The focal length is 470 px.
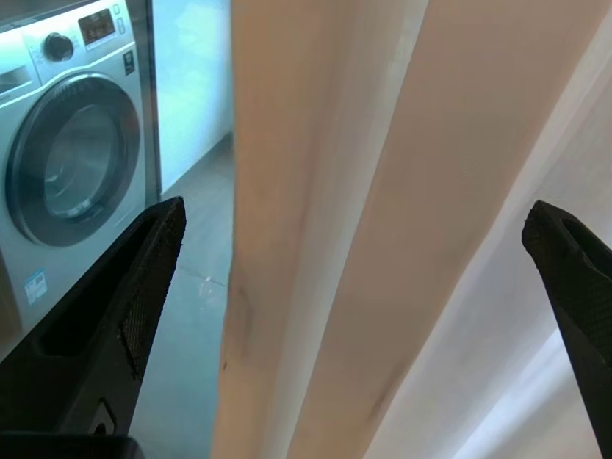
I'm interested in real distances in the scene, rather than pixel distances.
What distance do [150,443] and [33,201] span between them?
66.6cm

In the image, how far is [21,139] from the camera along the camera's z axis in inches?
41.06

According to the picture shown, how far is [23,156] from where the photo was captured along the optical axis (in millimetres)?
1064

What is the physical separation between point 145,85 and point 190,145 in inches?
16.88

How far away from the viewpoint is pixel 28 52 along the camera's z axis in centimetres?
98.8

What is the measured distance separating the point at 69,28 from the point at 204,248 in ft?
2.73

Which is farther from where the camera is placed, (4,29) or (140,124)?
(140,124)

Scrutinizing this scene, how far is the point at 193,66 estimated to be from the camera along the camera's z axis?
5.260 ft

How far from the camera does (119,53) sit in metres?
1.24

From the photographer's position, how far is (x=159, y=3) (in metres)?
1.33

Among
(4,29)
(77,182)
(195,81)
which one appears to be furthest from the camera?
(195,81)

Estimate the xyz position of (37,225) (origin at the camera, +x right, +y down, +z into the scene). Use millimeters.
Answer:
(-668, -8, 1183)

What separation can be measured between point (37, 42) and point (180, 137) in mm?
716

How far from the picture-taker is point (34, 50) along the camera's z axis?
3.288ft

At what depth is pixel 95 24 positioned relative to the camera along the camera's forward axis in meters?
1.14

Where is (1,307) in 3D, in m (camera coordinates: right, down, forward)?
(-0.750, 0.192, 1.164)

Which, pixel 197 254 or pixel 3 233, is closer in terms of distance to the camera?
pixel 3 233

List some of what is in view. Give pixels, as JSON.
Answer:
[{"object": "curtains", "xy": [405, 189]}]
